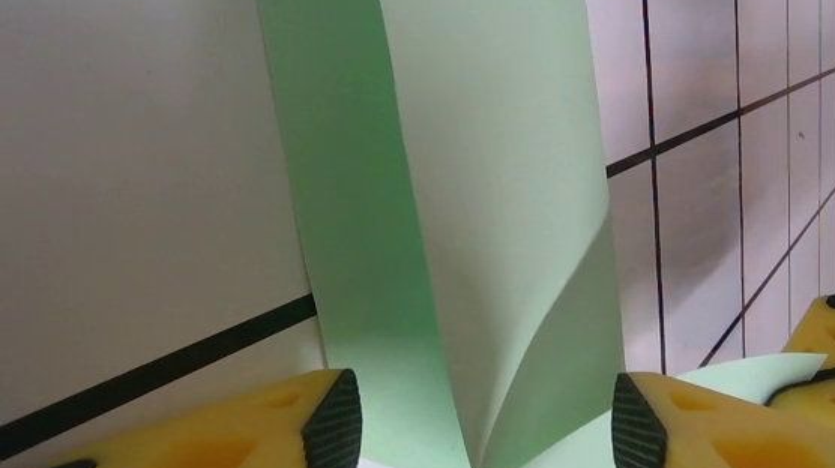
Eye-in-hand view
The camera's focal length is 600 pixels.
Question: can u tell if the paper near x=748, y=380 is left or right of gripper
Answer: right

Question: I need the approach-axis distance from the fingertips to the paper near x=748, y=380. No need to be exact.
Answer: 0.04m

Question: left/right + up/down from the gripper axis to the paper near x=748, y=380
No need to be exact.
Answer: right: 0.06m and down: 0.03m

